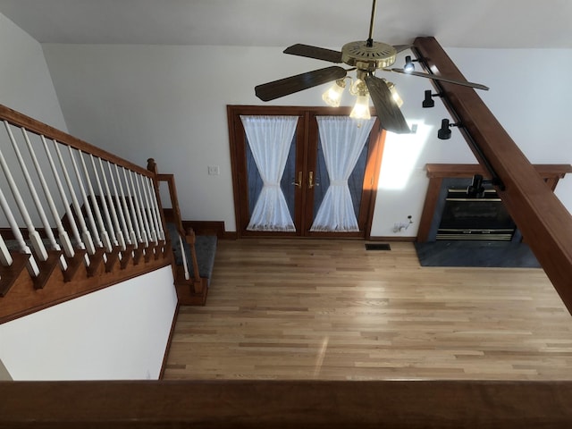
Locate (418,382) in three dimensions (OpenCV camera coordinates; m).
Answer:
(0.15, 0.19, 0.40)

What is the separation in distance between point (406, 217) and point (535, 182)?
3.20 meters

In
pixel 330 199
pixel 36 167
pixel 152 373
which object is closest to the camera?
pixel 36 167

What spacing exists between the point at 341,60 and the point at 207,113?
284cm

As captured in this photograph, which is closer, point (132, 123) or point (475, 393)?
point (475, 393)

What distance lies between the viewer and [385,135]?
14.9ft

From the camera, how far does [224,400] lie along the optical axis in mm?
381

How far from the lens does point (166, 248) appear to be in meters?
3.74

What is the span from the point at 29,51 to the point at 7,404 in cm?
453

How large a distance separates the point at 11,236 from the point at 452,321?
4.75 m

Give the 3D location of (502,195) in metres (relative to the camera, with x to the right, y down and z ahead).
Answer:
(1.33, -0.12, 2.20)

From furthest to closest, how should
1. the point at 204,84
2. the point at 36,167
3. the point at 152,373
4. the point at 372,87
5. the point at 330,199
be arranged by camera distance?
1. the point at 330,199
2. the point at 204,84
3. the point at 152,373
4. the point at 36,167
5. the point at 372,87

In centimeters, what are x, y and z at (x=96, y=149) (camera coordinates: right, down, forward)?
(-126, -43, 238)

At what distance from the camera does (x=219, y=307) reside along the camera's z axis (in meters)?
4.33

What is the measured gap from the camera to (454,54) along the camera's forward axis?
391 centimetres

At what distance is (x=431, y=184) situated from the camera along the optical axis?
488 cm

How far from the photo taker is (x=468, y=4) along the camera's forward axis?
9.92 ft

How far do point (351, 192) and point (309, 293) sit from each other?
1.56 meters

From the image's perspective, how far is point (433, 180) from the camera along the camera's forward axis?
484cm

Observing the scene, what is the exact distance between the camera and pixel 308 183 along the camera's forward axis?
5.00m

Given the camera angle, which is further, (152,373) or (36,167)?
(152,373)

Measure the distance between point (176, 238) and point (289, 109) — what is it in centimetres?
226

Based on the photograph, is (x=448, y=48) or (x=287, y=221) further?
(x=287, y=221)
